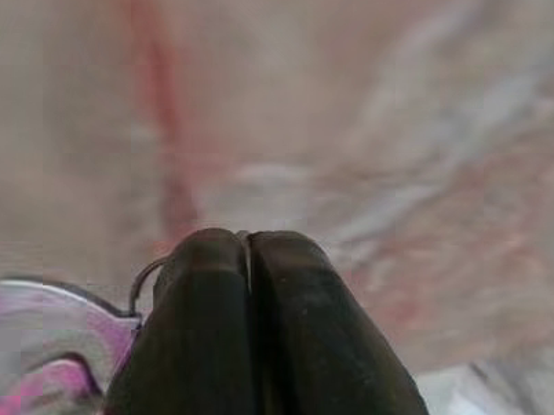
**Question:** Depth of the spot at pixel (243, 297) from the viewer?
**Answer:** 7.0cm

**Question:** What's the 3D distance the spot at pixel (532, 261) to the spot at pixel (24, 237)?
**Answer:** 29.5cm

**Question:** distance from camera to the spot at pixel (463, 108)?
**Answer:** 20.7cm

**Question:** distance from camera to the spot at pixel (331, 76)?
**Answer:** 17.4cm

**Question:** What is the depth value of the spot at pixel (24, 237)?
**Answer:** 18.7cm

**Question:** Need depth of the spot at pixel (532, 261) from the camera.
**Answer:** 35.5cm

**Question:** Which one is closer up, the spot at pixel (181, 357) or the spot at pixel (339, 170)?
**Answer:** The spot at pixel (181, 357)

